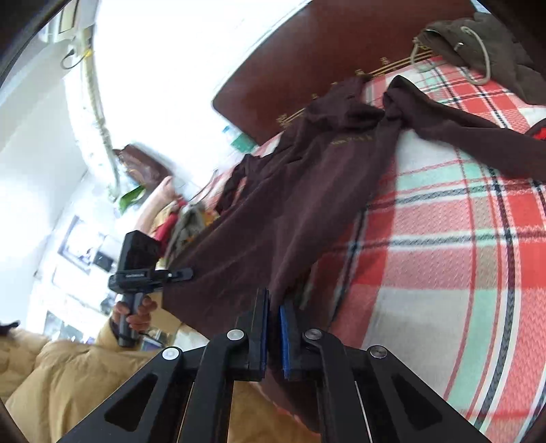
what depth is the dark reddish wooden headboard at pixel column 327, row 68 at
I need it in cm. Approximately 37.2 cm
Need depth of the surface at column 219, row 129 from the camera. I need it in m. Approximately 0.744 m
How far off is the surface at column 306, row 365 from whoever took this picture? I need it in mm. Approximately 66 mm
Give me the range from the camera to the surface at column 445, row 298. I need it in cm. Approximately 10.3 cm
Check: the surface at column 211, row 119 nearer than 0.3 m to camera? Nope
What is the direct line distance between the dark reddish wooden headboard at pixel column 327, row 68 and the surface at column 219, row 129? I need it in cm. Approximately 50.7 cm
